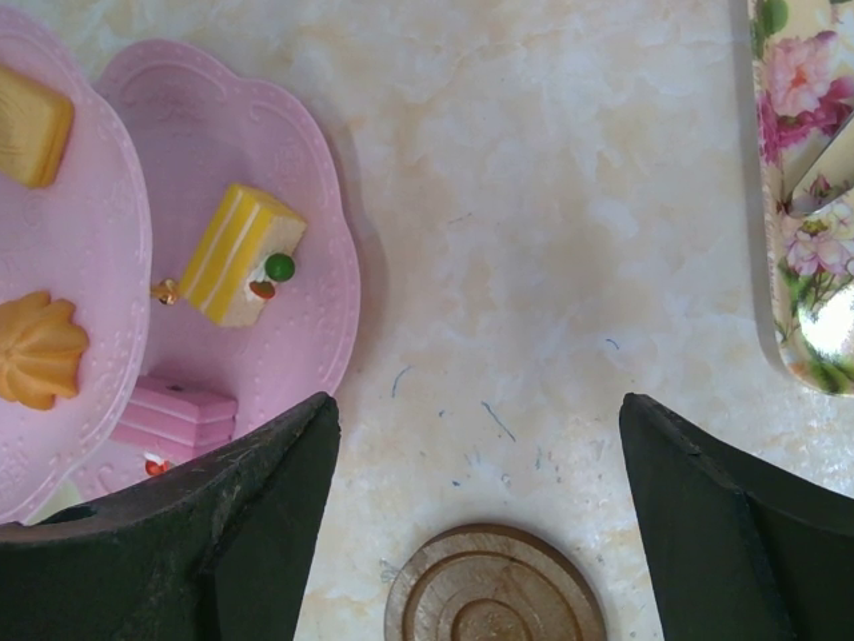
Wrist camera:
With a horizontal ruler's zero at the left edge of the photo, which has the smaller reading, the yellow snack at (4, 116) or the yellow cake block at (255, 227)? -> the yellow snack
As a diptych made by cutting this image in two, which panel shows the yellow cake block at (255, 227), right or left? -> left
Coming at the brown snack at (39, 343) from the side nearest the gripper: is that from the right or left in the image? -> right
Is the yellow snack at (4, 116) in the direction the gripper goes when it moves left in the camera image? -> yes
